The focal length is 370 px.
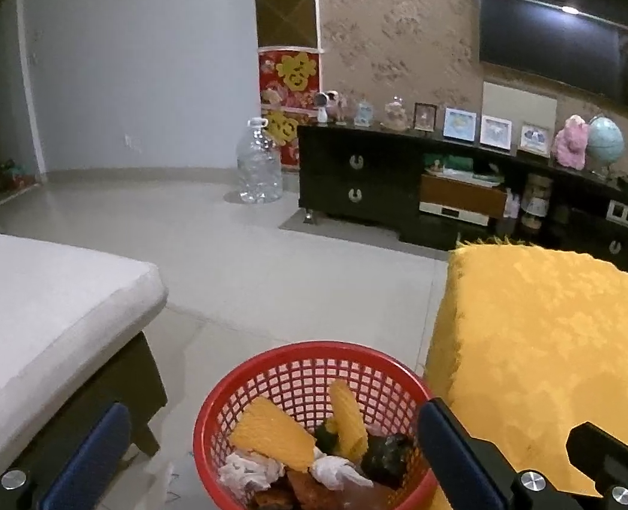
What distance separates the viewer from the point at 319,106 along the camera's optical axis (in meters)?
1.489

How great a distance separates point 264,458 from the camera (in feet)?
0.952

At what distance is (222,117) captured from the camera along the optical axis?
6.779 ft

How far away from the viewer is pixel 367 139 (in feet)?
4.538

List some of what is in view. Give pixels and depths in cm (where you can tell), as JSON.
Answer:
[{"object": "wall-mounted television", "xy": [589, 35]}, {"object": "tiled floor", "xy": [212, 241], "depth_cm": 151.5}, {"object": "globe", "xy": [605, 140]}, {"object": "dark media cabinet", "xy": [367, 178], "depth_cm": 145.7}]

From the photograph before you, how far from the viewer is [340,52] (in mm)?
1658

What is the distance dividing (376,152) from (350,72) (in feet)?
1.940

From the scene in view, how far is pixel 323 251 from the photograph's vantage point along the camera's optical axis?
1.428 metres

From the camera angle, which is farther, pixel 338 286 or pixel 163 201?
pixel 163 201

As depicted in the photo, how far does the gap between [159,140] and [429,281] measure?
6.488 feet

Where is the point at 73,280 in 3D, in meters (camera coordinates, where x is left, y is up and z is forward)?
(0.333, -0.027, 0.437)

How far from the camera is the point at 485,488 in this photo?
0.065 m

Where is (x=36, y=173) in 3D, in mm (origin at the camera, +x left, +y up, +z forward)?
(2688, 922, 2857)

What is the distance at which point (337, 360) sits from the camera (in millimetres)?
367

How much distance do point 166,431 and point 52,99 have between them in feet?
10.338

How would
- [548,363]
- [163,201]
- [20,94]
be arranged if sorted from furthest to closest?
[20,94] → [163,201] → [548,363]

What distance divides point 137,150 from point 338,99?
1.647 meters

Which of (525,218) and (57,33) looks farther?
(57,33)
